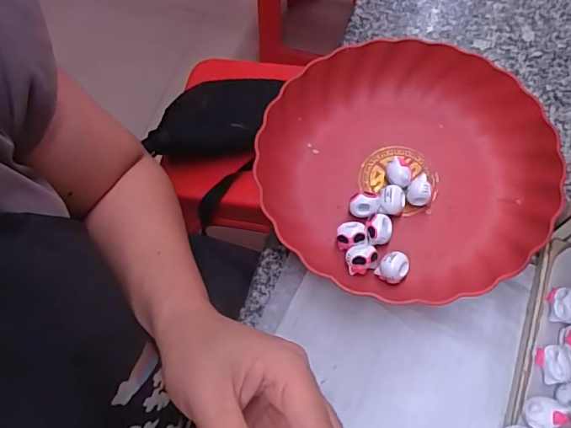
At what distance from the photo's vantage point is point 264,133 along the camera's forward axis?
411 mm

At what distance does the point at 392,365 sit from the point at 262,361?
190mm

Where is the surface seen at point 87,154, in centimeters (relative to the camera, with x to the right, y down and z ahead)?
(-13.2, -3.9, 31.3)

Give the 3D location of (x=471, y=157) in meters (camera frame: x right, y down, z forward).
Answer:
(0.173, -0.053, 0.438)

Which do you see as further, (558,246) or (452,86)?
(452,86)

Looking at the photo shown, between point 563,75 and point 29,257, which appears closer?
point 29,257

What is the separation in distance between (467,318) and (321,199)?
158 mm

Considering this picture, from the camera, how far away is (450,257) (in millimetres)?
391

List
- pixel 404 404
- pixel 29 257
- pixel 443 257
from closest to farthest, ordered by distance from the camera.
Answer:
pixel 29 257
pixel 404 404
pixel 443 257

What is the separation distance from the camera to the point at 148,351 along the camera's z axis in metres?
0.314

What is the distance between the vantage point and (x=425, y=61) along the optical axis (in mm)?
444

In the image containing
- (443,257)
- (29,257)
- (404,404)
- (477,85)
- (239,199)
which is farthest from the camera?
(239,199)

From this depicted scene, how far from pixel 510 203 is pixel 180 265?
0.947ft

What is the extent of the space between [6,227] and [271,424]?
160 mm

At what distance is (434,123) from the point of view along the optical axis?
0.453 meters

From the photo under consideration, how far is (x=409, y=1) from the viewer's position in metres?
0.525

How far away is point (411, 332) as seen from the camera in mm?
370

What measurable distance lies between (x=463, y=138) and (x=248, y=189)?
367 millimetres

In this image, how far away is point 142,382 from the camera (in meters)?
0.312

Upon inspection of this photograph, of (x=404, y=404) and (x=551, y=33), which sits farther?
(x=551, y=33)

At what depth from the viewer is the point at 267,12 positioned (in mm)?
1563

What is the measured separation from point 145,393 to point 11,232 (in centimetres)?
15.0

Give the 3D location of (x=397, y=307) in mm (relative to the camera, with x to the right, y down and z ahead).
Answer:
(90, 76, 378)
